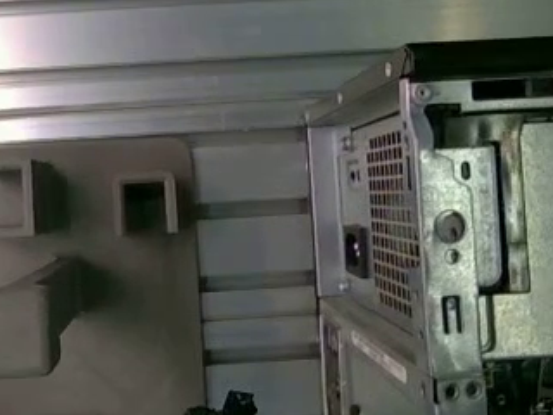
Estimate how far from the lens the surface at [299, 63] is. (in centimeters)
Roughly 38.4 cm
Compute the depth of the tray near [108, 263] in camera coordinates. (in centimeters)
Roughly 36.5 cm
How far into the scene is the surface at [298, 151], counting from the camera? (in centimeters)
Roughly 38.5 cm
Estimate the distance from the camera to the surface at [444, 265]. (in centimeters)
Roughly 21.8 cm
Looking at this photo, would you say the surface at [496, 94] is nearer to the camera than the surface at [241, 300]?
Yes
How far away does the surface at [457, 353] sit from the point where this was shot? (in centimeters)
Roughly 21.9 cm
How far from the camera would you say the surface at [118, 293] is? (in centimeters)
Roughly 36.6 cm
